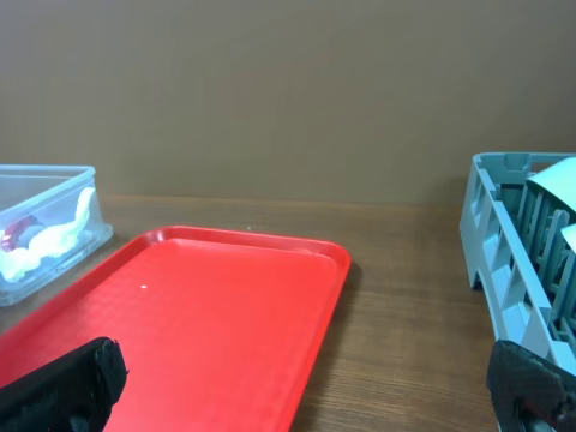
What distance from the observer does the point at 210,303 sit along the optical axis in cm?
42.0

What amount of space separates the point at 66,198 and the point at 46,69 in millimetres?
307

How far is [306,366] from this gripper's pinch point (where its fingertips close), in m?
0.241

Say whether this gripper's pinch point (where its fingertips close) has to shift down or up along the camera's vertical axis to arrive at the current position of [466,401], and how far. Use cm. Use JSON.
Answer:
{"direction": "down", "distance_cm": 10.6}

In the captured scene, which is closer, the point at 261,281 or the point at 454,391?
the point at 454,391

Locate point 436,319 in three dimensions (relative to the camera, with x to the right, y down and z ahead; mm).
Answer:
(143, 100, 369)

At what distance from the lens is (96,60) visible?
2.103 ft

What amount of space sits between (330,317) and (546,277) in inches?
8.64

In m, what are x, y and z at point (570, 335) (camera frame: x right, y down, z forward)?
(0.234, 0.099, 0.310)

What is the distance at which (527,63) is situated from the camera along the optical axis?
0.485m

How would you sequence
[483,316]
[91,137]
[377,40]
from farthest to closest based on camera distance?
[91,137] → [377,40] → [483,316]

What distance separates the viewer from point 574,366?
7.32 inches

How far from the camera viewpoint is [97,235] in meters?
0.567

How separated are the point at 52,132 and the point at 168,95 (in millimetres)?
263

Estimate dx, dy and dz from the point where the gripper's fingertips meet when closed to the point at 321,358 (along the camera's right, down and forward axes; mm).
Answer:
(26, 90, 246)

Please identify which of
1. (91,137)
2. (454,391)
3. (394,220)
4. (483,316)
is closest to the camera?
(454,391)

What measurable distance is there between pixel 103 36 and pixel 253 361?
559 millimetres

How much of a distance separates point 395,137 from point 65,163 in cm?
61.3

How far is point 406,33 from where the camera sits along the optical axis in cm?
50.6

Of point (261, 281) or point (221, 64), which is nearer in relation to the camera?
point (261, 281)

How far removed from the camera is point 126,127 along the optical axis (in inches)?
26.94

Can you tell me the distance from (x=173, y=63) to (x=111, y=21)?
114mm

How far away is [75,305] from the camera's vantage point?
1.436ft

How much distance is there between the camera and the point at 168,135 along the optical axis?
2.193ft

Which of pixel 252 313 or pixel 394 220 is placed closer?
pixel 252 313

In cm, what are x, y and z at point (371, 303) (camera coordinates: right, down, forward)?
(8.7, 9.0, 40.0)

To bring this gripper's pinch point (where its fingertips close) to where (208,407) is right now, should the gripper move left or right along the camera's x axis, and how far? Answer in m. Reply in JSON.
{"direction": "left", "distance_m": 0.065}
